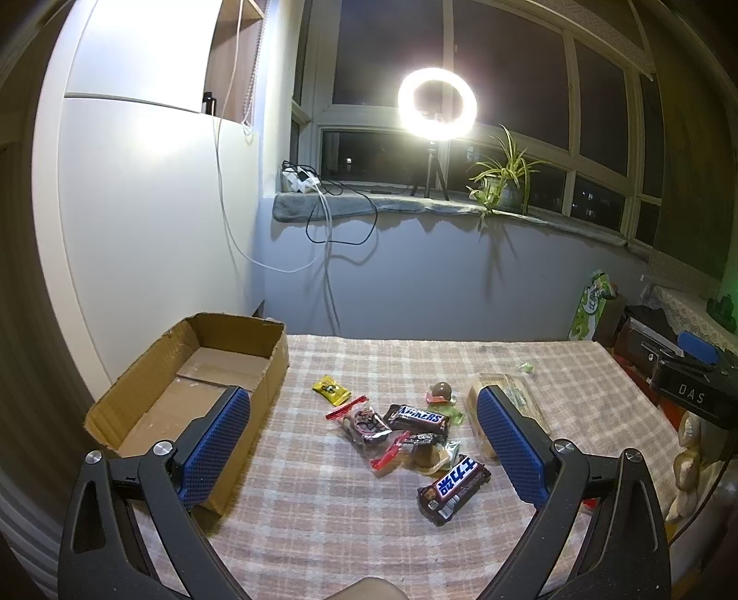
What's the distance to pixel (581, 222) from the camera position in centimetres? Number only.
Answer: 146.7
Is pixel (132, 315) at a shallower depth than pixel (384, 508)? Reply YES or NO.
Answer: NO
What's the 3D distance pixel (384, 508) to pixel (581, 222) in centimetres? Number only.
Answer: 209.1
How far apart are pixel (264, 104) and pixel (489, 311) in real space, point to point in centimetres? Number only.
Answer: 95.6
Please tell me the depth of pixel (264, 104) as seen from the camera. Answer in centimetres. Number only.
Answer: 62.1
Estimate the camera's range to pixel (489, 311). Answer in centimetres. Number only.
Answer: 88.7
